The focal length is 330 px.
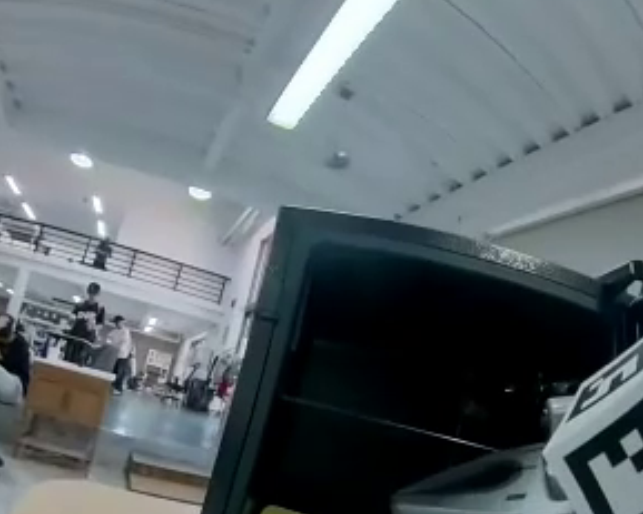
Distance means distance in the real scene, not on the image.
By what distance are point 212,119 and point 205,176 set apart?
21.89 inches

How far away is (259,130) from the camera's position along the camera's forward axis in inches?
108.92

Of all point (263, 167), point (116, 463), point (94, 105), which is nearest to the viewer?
point (116, 463)

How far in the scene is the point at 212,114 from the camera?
8.617 ft

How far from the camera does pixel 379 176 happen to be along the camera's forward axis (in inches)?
123.81

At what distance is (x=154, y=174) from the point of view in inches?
111.40

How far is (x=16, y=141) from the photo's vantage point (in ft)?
7.774

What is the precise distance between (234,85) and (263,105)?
0.803 ft

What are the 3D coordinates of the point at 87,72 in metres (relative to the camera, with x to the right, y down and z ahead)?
(-1.579, -1.546, 2.151)

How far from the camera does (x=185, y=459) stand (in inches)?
84.94

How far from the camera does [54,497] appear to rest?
54.0cm

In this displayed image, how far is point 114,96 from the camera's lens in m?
2.403

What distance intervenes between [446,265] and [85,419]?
2.455 metres

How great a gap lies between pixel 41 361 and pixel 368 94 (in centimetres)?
288.8

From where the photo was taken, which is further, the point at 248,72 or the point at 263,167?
the point at 263,167

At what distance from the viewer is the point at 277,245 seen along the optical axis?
0.313 metres

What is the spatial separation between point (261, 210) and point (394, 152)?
1239mm

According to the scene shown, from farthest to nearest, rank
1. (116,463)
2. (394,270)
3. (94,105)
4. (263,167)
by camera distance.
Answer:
(263,167) > (94,105) > (116,463) > (394,270)

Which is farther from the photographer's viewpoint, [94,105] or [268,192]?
[268,192]

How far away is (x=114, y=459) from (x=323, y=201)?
304.2 centimetres

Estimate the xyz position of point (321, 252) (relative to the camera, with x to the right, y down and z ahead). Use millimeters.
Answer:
(0, -4, 325)

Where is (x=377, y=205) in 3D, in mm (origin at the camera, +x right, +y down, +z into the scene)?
(536, -494, 3530)

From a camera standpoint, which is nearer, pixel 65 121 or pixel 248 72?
pixel 248 72
